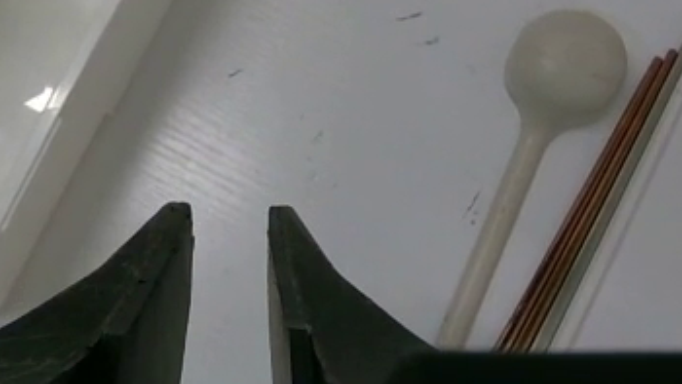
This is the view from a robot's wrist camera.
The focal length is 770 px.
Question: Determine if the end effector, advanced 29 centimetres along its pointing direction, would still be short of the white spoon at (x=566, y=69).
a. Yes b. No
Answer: b

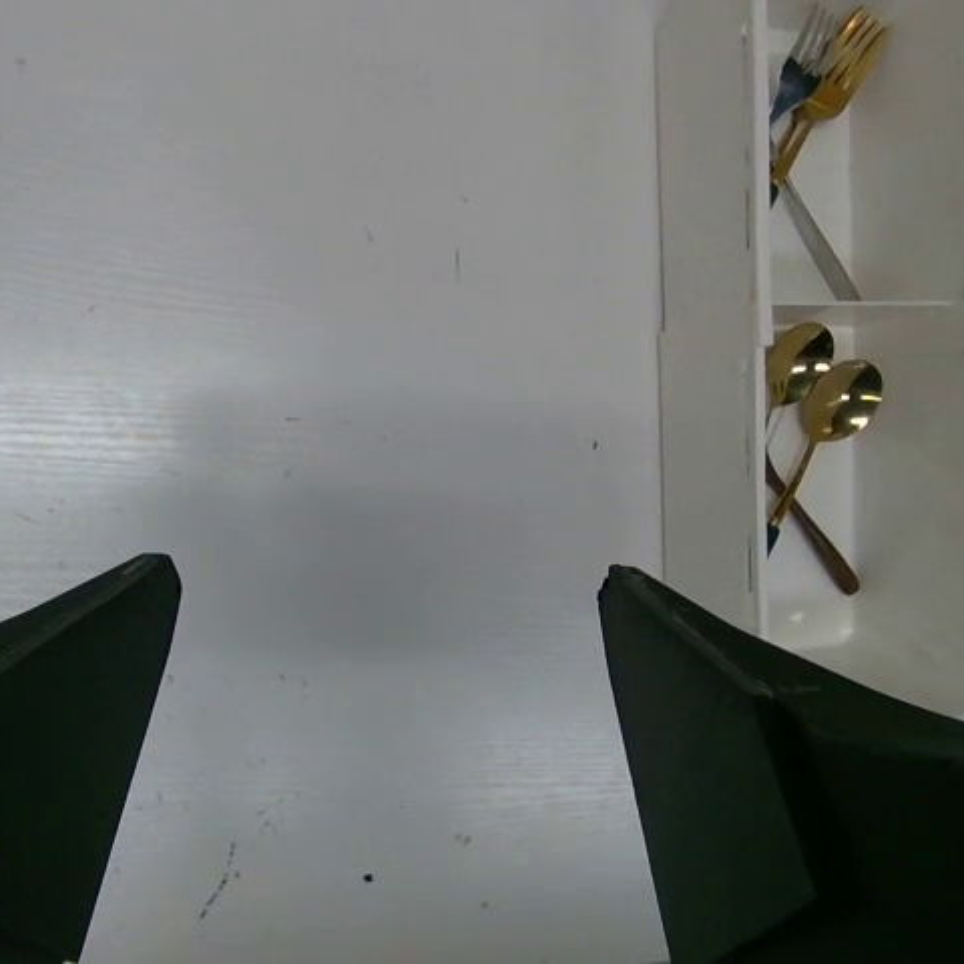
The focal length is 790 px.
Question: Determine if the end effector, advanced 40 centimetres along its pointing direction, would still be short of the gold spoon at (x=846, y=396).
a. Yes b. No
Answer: b

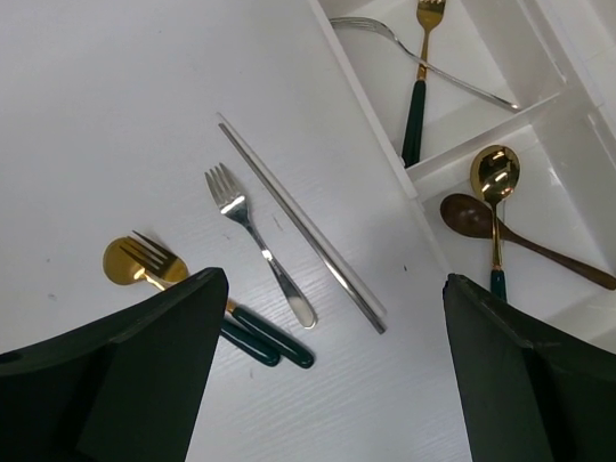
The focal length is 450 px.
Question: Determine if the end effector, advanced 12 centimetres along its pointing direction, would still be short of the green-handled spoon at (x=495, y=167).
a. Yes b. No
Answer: a

